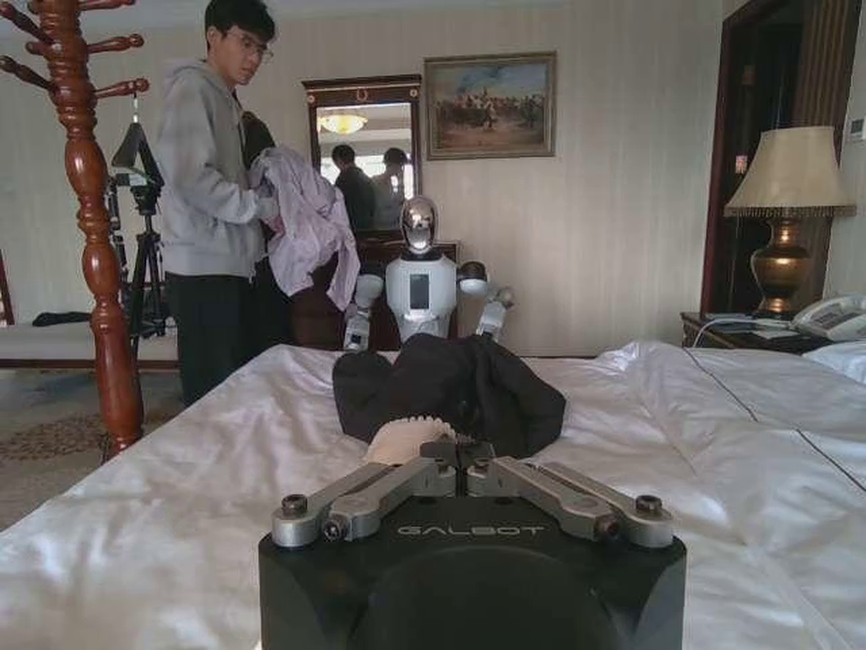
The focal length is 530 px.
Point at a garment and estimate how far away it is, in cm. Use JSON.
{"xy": [467, 382], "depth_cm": 117.1}
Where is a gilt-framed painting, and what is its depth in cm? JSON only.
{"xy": [491, 104], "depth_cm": 328.9}
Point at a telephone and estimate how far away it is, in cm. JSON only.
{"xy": [836, 318], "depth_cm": 179.5}
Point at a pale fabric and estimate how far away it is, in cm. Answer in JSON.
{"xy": [137, 561], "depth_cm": 66.3}
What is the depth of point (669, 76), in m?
3.166
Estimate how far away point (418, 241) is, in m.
2.017
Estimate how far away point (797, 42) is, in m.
2.877
